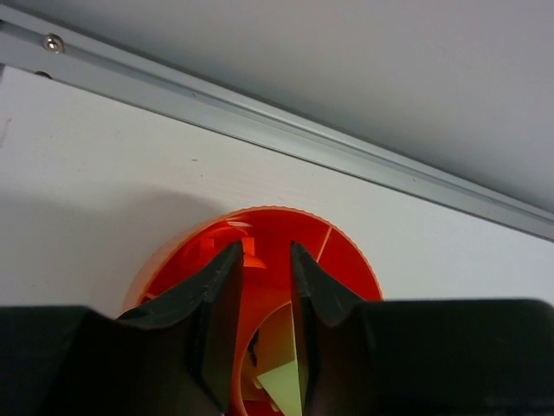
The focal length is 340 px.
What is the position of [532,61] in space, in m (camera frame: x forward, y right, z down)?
(0.239, 0.180, -0.105)

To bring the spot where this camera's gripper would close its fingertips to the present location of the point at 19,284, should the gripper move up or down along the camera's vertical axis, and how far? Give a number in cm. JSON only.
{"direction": "down", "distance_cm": 2.7}

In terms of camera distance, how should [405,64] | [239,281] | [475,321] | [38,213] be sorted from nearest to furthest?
[475,321] → [239,281] → [38,213] → [405,64]

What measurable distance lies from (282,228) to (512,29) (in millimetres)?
195

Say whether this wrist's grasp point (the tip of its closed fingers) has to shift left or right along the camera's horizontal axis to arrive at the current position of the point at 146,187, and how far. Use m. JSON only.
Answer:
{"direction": "left", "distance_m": 0.087}

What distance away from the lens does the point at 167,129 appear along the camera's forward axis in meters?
0.250

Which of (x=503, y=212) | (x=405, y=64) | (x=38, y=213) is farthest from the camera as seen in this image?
(x=503, y=212)

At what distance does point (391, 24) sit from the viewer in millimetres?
217

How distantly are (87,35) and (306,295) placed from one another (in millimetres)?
270

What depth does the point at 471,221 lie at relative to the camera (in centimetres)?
39.9

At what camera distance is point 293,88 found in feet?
0.975

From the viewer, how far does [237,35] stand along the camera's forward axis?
24.2 cm

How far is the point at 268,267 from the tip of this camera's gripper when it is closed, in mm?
50

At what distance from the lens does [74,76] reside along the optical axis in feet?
0.781

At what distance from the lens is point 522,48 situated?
0.229 metres

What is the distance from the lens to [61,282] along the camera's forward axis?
20.9 cm

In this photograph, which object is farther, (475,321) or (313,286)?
(313,286)

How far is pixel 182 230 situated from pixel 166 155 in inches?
2.21

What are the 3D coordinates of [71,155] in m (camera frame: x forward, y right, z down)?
(0.219, -0.136, -0.034)

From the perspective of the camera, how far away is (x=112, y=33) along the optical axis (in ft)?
0.827

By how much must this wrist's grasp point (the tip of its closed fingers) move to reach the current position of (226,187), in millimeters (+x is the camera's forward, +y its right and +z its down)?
(116, -35, -35)

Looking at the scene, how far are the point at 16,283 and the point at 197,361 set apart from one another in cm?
18.8

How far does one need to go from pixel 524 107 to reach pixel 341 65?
0.165m

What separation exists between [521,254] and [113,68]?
50.6cm

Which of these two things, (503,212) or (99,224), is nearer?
(99,224)

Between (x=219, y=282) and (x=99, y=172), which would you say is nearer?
(x=219, y=282)

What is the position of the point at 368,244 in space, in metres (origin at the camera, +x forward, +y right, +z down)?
(0.323, 0.084, 0.035)
